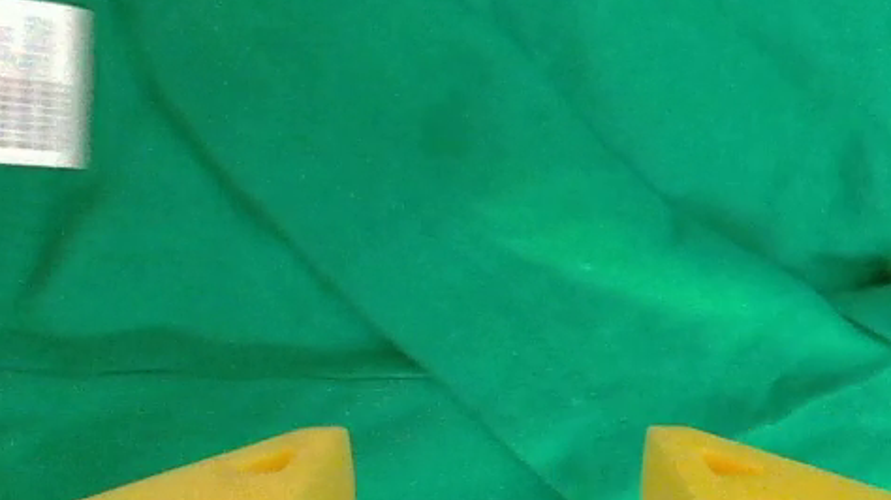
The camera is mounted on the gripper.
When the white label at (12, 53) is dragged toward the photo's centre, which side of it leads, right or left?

right

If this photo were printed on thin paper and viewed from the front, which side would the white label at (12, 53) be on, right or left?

left

